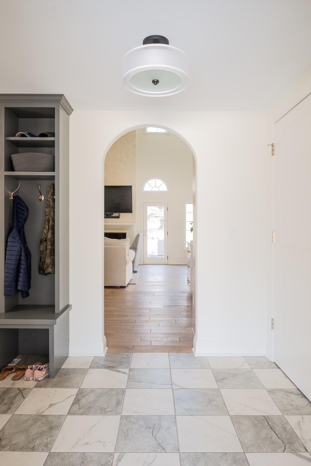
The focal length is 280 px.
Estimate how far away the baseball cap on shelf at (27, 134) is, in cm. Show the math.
Edges: (15, 135), (37, 135)
Actual size parallel to the image plane ≈ 18.8 cm
Size in pixels = 37 - 15 = 22 px
Depth = focal length × actual size / size in pixels = 280 × 18.8 / 22 = 239.3 cm
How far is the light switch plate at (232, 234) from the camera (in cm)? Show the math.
Edges: (232, 226), (231, 240)
Actual size parallel to the image plane ≈ 12.8 cm
Size in pixels = √((232 - 231)² + (240 - 226)²) = 14 px
Depth = focal length × actual size / size in pixels = 280 × 12.8 / 14 = 256.0 cm
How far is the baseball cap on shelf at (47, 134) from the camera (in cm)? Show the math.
Edges: (38, 135), (54, 135)
Actual size parallel to the image plane ≈ 14.8 cm
Size in pixels = 54 - 38 = 16 px
Depth = focal length × actual size / size in pixels = 280 × 14.8 / 16 = 259.0 cm
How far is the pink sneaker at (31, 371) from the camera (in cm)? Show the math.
Edges: (36, 362), (26, 380)
Actual size parallel to the image plane ≈ 16.2 cm
Size in pixels = √((36 - 26)² + (380 - 362)²) = 21 px
Depth = focal length × actual size / size in pixels = 280 × 16.2 / 21 = 216.0 cm
